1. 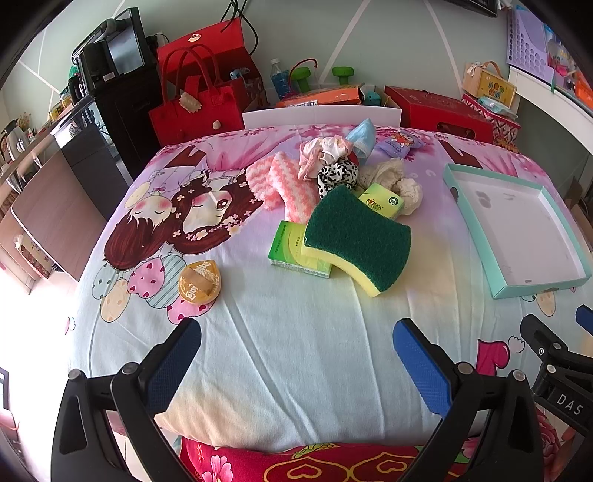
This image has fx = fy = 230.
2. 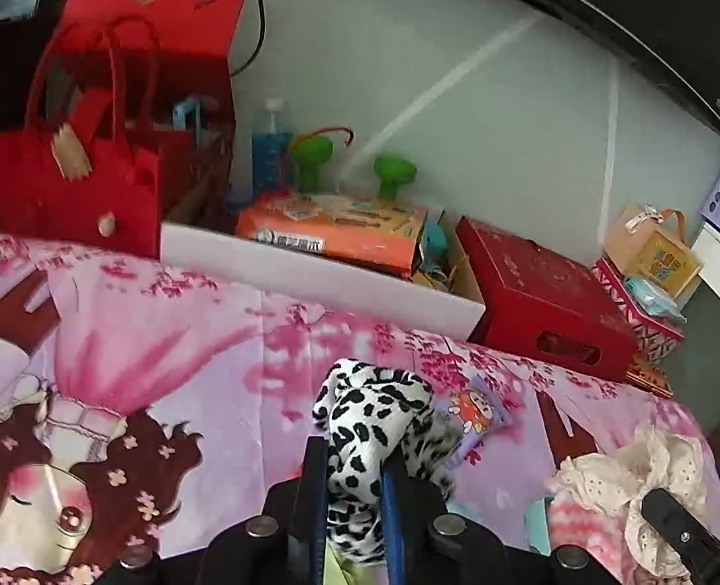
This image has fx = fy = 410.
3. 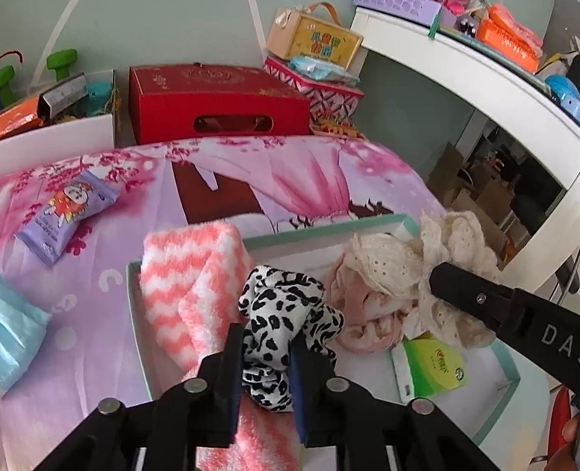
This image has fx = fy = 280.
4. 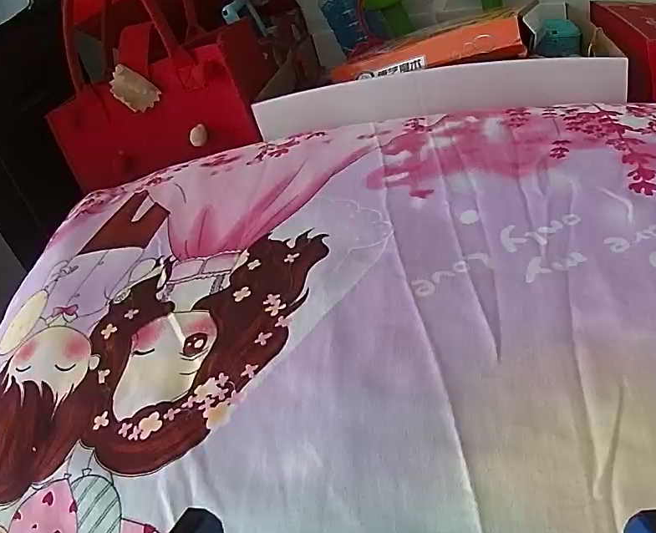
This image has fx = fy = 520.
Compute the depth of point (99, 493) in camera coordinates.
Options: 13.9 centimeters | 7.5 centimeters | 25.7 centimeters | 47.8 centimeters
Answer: 25.7 centimeters
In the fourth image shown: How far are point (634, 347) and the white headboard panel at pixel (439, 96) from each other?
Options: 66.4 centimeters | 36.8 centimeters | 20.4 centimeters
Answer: 36.8 centimeters
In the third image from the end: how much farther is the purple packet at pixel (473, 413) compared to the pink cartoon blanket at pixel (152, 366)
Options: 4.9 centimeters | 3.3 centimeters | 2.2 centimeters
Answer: 4.9 centimeters
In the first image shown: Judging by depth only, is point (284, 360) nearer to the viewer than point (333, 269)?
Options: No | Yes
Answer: Yes
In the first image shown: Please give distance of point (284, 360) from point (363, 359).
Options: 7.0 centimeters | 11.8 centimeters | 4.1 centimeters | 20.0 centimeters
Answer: 7.0 centimeters
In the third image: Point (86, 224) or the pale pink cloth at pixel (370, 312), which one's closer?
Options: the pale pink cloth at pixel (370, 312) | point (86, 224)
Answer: the pale pink cloth at pixel (370, 312)
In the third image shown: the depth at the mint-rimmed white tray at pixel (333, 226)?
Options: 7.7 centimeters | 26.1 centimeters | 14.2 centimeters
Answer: 26.1 centimeters
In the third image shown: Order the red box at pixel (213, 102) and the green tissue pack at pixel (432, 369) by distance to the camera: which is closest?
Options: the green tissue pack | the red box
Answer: the green tissue pack
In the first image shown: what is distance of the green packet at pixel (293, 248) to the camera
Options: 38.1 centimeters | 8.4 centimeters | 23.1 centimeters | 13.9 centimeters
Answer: 23.1 centimeters
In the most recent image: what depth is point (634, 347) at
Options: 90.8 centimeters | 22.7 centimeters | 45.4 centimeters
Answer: 22.7 centimeters
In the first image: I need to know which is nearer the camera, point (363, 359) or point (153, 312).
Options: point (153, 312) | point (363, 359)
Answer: point (363, 359)
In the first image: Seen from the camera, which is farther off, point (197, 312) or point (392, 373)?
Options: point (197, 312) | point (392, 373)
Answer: point (197, 312)
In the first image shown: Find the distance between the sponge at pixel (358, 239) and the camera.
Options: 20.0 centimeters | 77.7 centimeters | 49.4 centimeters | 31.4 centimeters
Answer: 20.0 centimeters
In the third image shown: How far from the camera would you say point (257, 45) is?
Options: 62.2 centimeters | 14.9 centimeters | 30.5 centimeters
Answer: 62.2 centimeters
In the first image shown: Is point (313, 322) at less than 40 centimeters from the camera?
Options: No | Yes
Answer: Yes
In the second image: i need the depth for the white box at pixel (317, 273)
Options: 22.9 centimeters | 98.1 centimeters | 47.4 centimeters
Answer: 47.4 centimeters
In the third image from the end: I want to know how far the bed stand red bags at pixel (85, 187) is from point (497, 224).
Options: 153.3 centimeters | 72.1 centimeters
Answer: 72.1 centimeters
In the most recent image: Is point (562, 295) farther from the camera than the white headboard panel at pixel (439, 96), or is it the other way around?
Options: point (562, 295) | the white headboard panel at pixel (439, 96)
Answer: the white headboard panel at pixel (439, 96)
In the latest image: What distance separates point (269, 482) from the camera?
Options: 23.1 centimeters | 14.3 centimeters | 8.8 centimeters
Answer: 23.1 centimeters
